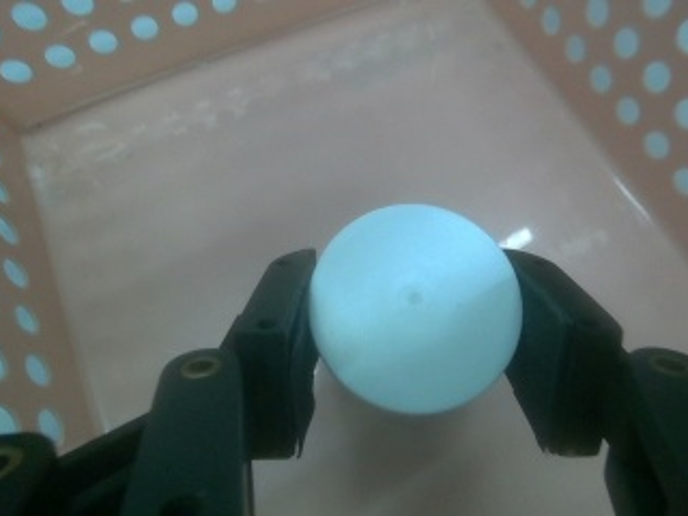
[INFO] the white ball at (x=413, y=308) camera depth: 2.9 inches
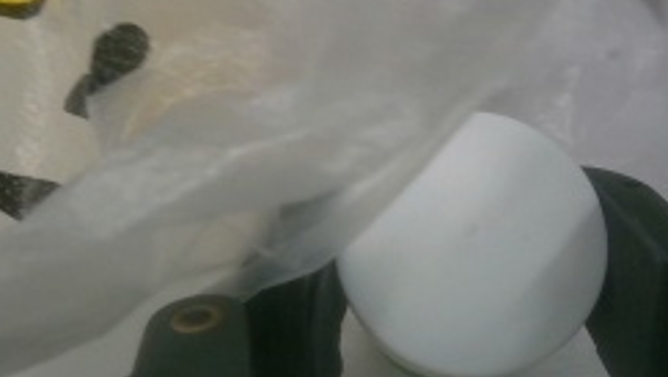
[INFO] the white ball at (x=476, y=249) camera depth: 2.9 inches
